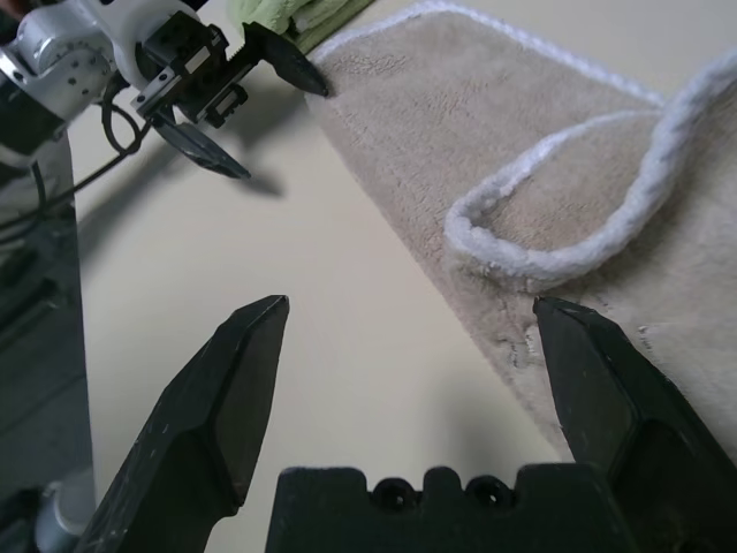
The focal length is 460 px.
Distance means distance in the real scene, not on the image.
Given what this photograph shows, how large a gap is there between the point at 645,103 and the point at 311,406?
20.4 centimetres

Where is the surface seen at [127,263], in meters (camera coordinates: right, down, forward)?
(-0.179, -0.010, 0.340)

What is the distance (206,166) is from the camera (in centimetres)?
29.6

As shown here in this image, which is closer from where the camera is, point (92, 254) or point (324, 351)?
point (324, 351)

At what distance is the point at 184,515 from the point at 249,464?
2.0 centimetres

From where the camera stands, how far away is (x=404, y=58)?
0.292m

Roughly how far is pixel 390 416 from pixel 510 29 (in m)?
0.231

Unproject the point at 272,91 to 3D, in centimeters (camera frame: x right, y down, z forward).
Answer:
(-7.6, -15.3, 37.2)

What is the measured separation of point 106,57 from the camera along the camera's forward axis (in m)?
0.325

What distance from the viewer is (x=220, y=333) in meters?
0.101

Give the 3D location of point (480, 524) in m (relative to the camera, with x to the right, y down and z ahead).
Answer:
(0.015, 0.031, 0.056)

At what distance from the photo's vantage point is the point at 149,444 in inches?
2.88

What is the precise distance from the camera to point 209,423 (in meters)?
0.078

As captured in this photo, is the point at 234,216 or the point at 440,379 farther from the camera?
the point at 234,216

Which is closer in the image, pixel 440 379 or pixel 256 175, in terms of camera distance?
pixel 440 379

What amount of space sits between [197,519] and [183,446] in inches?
0.58

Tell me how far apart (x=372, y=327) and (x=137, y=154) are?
337 millimetres

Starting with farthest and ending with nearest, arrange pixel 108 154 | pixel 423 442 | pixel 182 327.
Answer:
pixel 108 154 > pixel 182 327 > pixel 423 442

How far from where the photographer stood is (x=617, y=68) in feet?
0.748

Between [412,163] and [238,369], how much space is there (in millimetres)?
178

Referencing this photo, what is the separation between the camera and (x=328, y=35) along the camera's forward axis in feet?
1.192

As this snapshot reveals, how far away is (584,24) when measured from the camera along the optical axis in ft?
0.832

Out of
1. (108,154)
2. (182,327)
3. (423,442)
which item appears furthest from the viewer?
(108,154)
